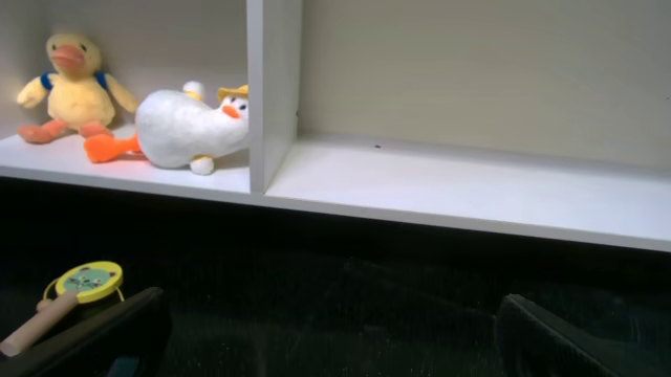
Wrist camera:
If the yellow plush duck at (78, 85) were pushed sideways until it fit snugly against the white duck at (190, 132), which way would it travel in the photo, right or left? right
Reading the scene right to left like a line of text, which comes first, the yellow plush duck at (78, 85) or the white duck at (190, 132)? the white duck
